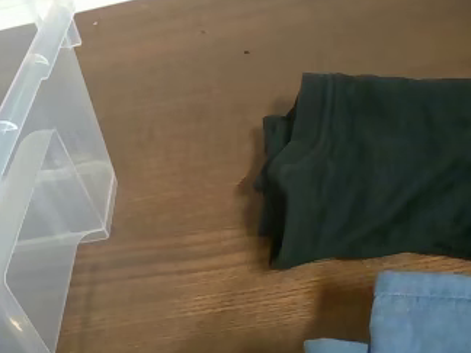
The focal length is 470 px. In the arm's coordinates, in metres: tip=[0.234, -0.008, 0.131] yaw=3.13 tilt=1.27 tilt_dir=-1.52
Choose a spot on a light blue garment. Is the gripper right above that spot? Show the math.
Light blue garment: at (439, 347)
Going straight down, the gripper lands: below the picture
Gap right in the picture ≈ 0.069 m
Gap up in the picture ≈ 0.038 m
Picture right, in the arm's axes = (cos(yaw), sin(yaw)) = (cos(3.13), sin(3.13)) = (-1.000, 0.012)
Picture up, in the arm's axes = (-sin(yaw), cos(yaw)) = (-0.012, -1.000)
Move = gap right × picture right + gap up × picture up = 0.069 × (-1.000, 0.012) + 0.038 × (-0.012, -1.000) = (-0.069, -0.037) m
New position = tip + move = (0.234, -0.008) + (-0.069, -0.037) = (0.165, -0.045) m
Length of the move = √((-0.069)² + (-0.037)²) = 0.078 m
Lined up (within 0.02 m)? 0.078 ≥ 0.02, so no
